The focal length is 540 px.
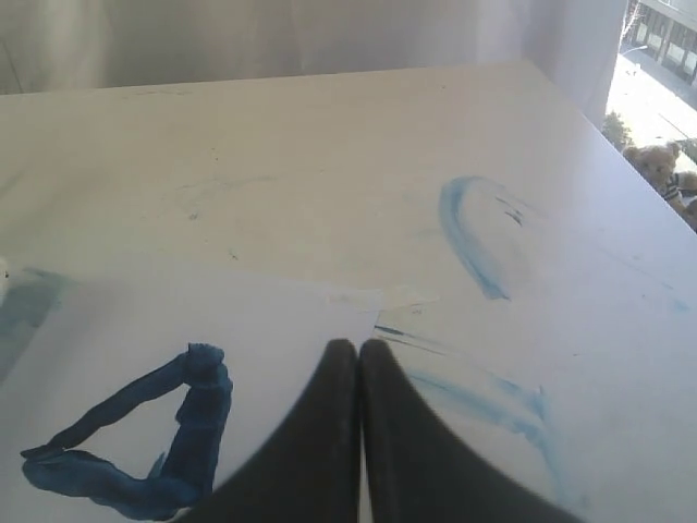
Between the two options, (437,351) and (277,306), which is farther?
(277,306)

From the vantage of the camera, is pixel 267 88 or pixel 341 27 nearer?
pixel 267 88

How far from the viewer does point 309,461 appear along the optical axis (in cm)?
7.5

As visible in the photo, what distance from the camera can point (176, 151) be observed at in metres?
0.55

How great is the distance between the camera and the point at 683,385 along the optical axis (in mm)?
292

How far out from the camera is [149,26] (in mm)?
732

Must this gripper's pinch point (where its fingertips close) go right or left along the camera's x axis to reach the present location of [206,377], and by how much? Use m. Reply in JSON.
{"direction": "left", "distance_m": 0.083}

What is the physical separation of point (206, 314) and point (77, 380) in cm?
8.2

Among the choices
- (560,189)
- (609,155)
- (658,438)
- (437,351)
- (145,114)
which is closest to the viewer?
(658,438)

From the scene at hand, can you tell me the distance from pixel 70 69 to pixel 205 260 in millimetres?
538

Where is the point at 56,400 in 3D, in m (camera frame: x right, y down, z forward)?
(-0.164, 0.091, 0.306)

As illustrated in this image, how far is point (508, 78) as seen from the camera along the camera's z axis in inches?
25.63

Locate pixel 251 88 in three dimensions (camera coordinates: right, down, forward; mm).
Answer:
(-120, -187, 672)

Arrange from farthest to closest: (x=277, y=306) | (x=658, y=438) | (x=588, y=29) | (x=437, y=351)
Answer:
(x=588, y=29) → (x=277, y=306) → (x=437, y=351) → (x=658, y=438)

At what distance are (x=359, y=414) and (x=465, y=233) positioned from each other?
31.5cm

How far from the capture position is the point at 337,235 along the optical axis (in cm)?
41.7

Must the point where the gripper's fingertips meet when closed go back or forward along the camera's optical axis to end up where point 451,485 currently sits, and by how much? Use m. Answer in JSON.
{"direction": "back", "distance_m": 0.052}

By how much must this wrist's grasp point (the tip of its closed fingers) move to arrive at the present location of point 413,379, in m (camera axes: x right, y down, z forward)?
(0.036, 0.046, 0.183)

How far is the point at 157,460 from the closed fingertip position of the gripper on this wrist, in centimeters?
19.6

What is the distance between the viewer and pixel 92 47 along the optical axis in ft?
2.46

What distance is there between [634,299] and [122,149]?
48.3 cm

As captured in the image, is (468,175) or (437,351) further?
(468,175)

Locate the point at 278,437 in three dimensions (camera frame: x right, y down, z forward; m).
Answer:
(-0.011, 0.030, 0.083)

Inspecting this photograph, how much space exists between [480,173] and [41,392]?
36.9 centimetres

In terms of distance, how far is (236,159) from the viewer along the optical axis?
1.723 ft

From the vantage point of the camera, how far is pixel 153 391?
0.31 meters

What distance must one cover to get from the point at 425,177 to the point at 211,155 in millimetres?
214
